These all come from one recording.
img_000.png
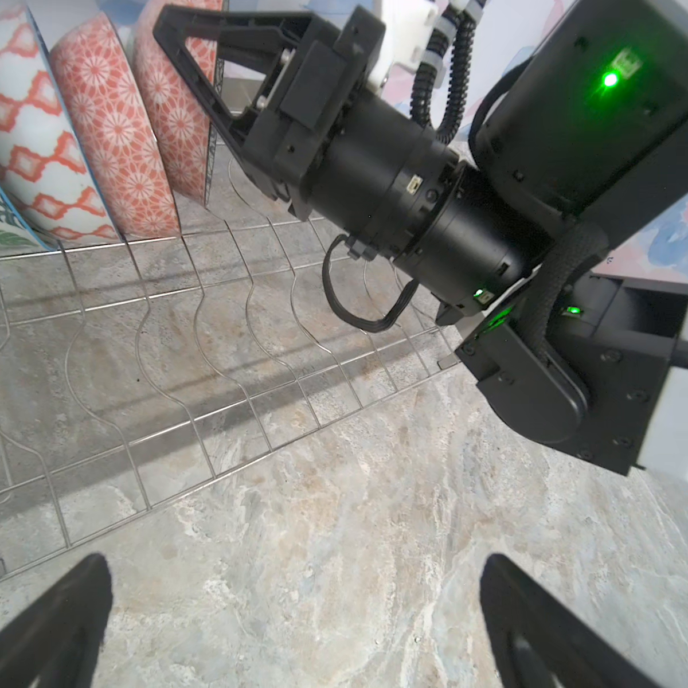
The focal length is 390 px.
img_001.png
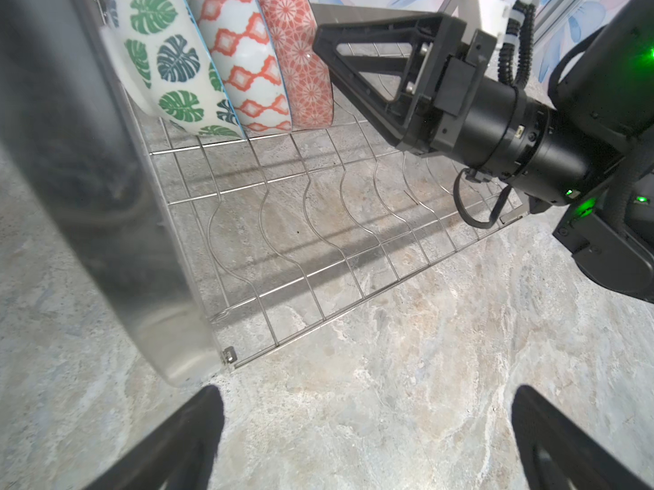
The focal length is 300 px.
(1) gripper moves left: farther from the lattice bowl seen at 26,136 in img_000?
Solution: No.
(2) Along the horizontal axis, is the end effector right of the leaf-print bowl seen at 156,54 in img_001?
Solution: Yes.
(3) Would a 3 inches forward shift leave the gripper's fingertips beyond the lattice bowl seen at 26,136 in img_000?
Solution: No.
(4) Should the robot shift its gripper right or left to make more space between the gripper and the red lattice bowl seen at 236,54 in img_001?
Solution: right
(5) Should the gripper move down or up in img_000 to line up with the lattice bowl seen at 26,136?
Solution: up
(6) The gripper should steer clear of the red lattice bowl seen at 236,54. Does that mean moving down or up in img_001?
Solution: down
